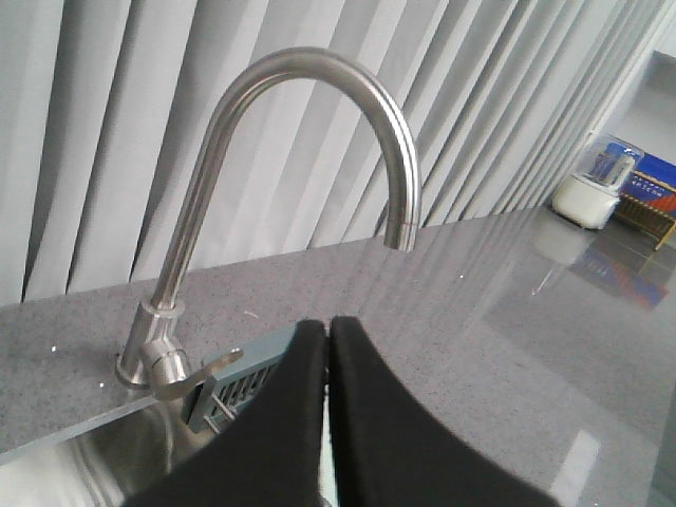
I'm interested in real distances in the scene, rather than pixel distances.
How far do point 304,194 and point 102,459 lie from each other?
1.582ft

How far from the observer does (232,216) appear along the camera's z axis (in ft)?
2.48

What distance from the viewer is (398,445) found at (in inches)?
2.77

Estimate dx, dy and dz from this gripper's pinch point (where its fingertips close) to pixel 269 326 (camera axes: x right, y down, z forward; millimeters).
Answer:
(-74, 100, 593)

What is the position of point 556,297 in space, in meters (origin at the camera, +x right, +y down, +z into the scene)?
(0.551, 0.156, 1.245)

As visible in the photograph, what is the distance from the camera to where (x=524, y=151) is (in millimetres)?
1546

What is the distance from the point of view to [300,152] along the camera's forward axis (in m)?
0.80

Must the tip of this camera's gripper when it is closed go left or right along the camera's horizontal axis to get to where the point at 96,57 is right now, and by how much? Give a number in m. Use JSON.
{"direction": "left", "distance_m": 0.206}

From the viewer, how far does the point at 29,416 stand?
0.46m

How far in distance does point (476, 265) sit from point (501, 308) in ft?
0.60

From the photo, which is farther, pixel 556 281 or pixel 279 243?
pixel 556 281

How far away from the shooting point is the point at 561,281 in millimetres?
1367

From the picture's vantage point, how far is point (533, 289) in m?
1.23

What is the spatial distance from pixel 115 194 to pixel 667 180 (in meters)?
2.29

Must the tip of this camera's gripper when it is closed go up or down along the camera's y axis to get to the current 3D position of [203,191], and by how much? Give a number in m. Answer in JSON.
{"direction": "up", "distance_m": 0.065}

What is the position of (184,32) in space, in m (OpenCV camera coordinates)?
(-0.139, -0.199, 0.522)

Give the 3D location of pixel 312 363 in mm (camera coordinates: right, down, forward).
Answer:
(-2, 24, 95)

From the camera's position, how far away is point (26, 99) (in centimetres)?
45.4

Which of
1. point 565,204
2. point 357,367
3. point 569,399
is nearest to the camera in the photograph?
point 357,367

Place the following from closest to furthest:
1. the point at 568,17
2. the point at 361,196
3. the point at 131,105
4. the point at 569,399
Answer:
1. the point at 131,105
2. the point at 569,399
3. the point at 361,196
4. the point at 568,17

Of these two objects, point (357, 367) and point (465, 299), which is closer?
point (357, 367)

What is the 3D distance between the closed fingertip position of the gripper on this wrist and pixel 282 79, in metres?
0.33

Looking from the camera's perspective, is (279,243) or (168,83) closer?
(168,83)

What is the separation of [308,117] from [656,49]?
1903 mm

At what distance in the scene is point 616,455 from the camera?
0.77m

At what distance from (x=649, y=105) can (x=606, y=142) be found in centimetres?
55.0

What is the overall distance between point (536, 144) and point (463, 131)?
556mm
